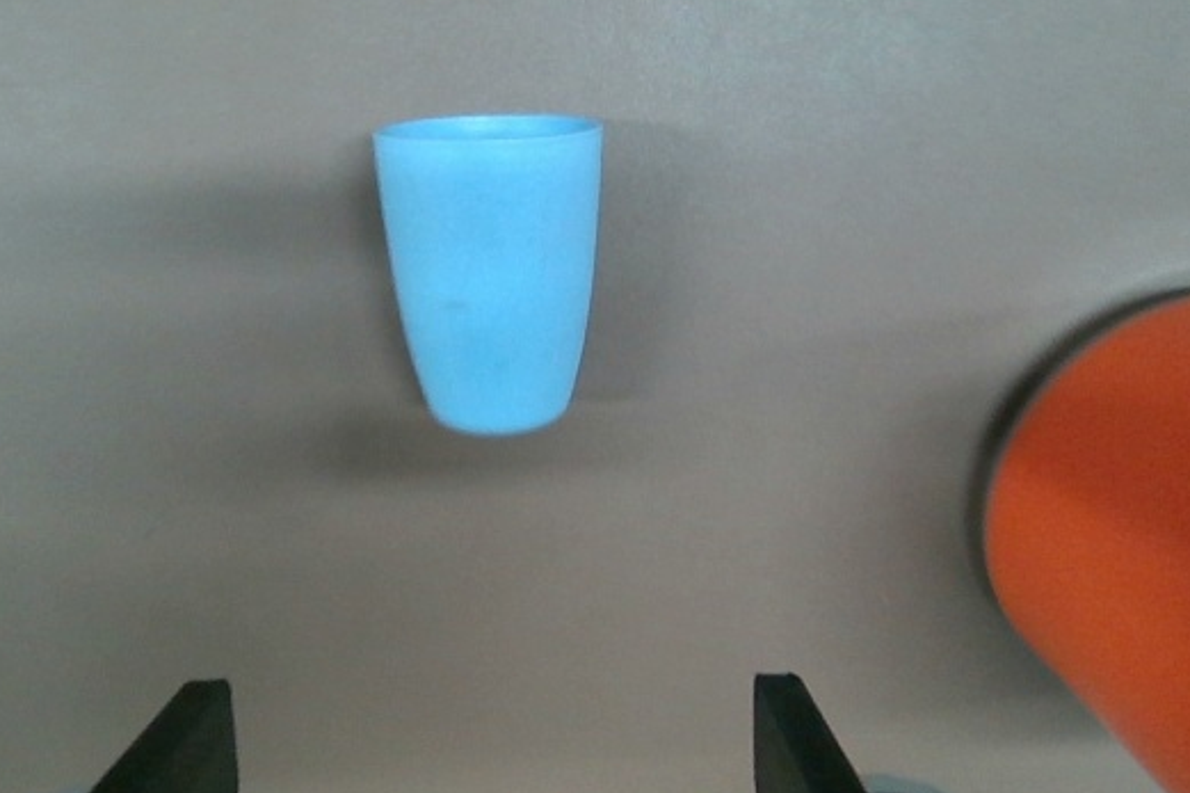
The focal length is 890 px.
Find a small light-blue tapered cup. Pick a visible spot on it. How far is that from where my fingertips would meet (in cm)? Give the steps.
Where the fingertips would meet: at (495, 691), depth ≈ 16.4 cm
Small light-blue tapered cup: at (489, 195), depth ≈ 26.6 cm
Ahead = object depth − fingertip depth = 26.6 − 16.4 = 10.2 cm
Right of the fingertips ≈ -0.8 cm
Down from the fingertips ≈ -11.2 cm
Total distance = √(ahead² + right² + down²) = √(10.2² + (-0.8)² + (-11.2)²) = 15.2 cm
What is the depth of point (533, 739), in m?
0.404
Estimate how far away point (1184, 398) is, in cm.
28.0
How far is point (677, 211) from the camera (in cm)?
33.6
